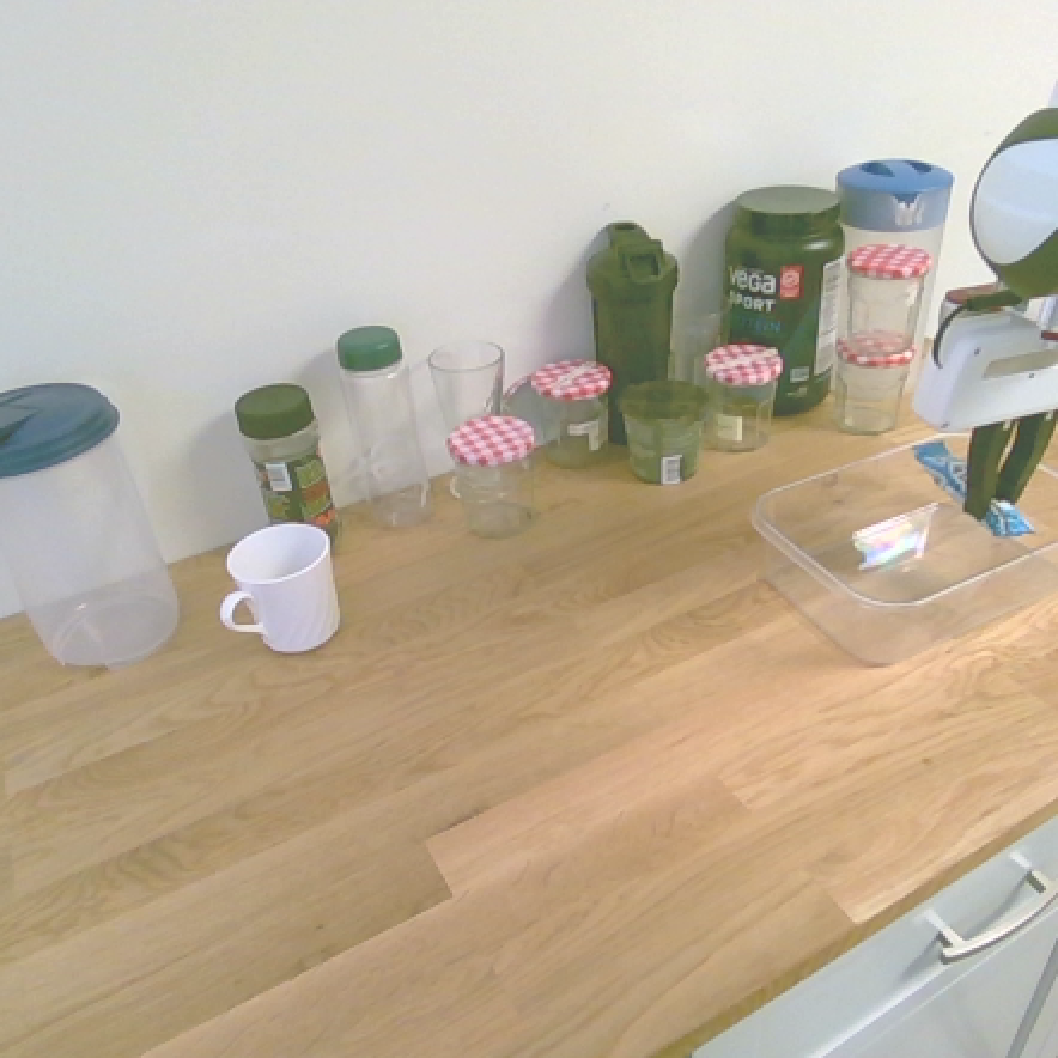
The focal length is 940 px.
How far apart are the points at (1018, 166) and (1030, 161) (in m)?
0.007
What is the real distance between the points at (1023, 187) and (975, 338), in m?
0.144
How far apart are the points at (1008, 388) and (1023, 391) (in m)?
0.016
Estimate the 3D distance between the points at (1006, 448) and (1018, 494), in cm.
5.6
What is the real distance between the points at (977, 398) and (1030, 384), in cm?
4.8
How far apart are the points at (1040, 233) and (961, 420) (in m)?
0.187
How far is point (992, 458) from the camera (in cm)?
72.5
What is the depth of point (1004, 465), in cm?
73.4
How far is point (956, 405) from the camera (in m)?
0.665
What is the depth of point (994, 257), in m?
0.538
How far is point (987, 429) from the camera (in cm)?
71.6
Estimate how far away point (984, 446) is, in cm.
72.7
